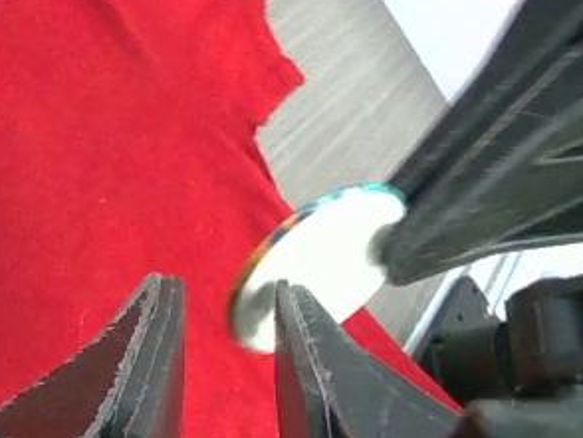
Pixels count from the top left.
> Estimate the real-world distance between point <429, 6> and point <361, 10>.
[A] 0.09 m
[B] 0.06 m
A
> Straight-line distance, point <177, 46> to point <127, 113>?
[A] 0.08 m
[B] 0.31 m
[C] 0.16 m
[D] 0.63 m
A
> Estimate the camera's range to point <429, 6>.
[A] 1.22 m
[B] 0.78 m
B
